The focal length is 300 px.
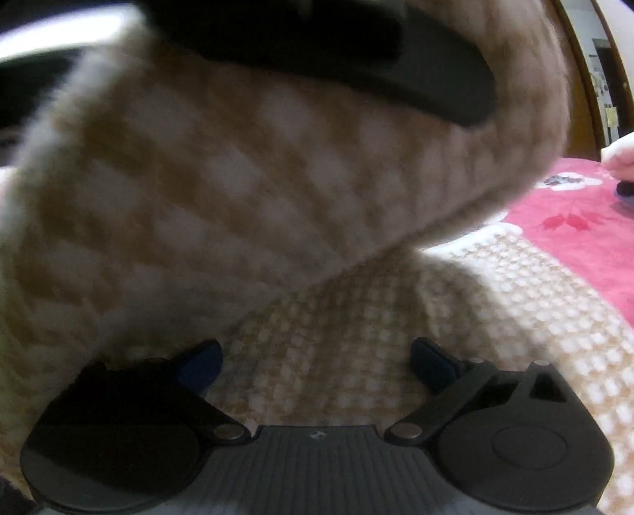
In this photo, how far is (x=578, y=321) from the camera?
106 mm

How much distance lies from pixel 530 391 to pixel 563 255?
27.7 centimetres

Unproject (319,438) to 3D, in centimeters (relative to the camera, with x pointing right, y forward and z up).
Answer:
(0.1, 5.5, -3.7)

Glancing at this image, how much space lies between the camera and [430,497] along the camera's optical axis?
0.120 ft

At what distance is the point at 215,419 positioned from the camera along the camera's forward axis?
6.0 cm

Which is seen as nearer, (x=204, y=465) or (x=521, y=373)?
(x=204, y=465)

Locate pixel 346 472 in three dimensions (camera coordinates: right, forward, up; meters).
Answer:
(0.005, 0.045, -0.039)

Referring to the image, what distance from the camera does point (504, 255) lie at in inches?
7.54

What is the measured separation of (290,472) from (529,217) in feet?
1.610

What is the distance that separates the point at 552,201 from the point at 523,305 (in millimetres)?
441

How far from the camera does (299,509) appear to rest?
0.118ft

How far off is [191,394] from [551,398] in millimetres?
103

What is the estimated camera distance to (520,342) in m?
0.118

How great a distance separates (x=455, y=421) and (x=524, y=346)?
8.9 centimetres

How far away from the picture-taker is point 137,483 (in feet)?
0.115

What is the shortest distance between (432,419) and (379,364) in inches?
3.30

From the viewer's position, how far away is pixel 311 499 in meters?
0.038

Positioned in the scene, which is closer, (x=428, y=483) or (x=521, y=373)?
(x=428, y=483)

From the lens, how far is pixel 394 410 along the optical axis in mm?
119

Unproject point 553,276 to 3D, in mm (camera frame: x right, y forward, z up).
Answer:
(149, 149, -10)
